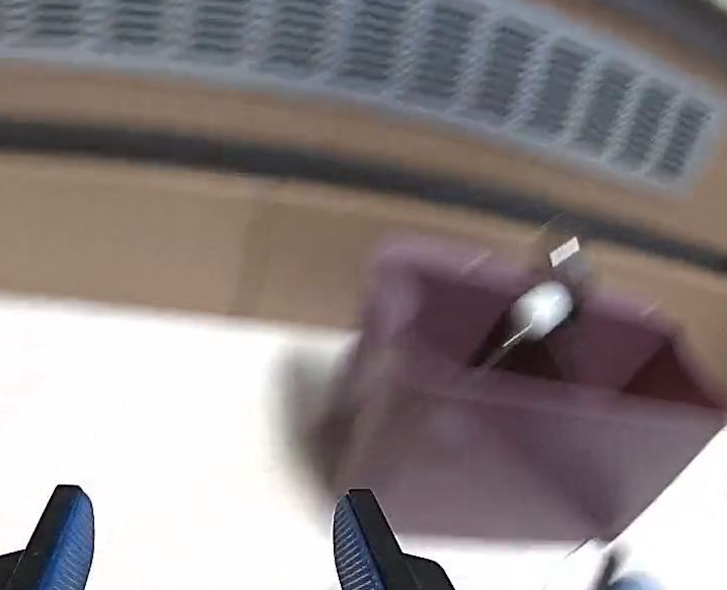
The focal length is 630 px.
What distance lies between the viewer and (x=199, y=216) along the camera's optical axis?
1.039ft

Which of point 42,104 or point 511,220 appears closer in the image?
point 42,104

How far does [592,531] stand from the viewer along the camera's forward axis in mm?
291

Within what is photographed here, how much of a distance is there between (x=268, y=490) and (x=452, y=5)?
0.247m

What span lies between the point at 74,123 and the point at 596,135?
0.288 meters

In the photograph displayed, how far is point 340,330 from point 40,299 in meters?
0.179

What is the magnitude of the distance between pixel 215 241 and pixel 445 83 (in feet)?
0.485

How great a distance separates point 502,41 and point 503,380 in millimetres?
169

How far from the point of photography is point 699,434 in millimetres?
253

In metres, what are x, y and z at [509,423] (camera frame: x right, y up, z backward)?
(0.055, -0.046, -0.225)

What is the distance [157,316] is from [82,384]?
0.071 meters

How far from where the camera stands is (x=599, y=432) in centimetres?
23.6

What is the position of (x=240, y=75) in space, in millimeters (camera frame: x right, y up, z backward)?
(-53, 103, -277)

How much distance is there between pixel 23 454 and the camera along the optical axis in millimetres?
235

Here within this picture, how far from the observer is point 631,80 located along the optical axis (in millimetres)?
332

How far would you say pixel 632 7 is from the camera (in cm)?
30.5

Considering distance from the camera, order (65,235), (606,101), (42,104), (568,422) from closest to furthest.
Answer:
(568,422)
(42,104)
(65,235)
(606,101)

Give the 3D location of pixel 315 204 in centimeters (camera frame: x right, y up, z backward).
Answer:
(-2.5, 4.8, -33.1)

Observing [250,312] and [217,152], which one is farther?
[250,312]

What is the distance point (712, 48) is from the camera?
33.2 cm

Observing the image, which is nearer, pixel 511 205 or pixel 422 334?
pixel 422 334

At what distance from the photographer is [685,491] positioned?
372mm

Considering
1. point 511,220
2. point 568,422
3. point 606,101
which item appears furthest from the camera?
point 511,220
